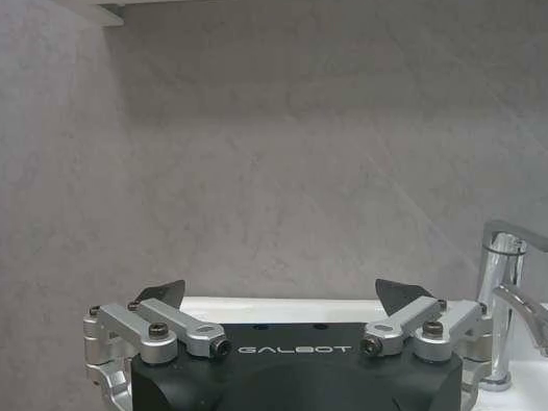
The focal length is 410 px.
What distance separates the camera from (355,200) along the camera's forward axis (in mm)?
533

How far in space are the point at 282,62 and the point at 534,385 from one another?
1.588ft

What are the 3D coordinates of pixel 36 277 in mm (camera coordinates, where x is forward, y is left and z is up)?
(592, 349, -106)

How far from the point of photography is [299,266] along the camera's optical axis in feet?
1.825

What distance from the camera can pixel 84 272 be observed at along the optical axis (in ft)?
1.914

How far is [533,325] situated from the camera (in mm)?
382

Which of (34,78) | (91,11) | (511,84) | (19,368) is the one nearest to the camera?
(91,11)

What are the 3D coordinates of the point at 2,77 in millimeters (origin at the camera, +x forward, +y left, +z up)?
(537, 369, 174)

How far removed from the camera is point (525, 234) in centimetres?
41.3

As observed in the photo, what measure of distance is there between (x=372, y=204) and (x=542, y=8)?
0.296 metres

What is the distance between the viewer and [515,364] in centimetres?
52.1

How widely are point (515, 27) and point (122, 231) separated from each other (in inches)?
21.91

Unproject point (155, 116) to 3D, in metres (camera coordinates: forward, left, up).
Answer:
(0.530, 0.155, 0.118)

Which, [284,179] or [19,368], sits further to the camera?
[19,368]

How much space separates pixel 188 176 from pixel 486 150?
0.377m

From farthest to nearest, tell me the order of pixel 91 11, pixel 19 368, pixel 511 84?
pixel 19 368 → pixel 511 84 → pixel 91 11

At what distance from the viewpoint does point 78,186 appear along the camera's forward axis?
55.8cm

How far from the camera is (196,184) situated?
544 mm

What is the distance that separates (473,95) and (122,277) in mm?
520

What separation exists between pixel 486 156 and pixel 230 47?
34.4cm

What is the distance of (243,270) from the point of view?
563mm

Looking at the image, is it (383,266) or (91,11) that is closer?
(91,11)

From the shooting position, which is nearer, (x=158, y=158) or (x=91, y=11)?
(x=91, y=11)
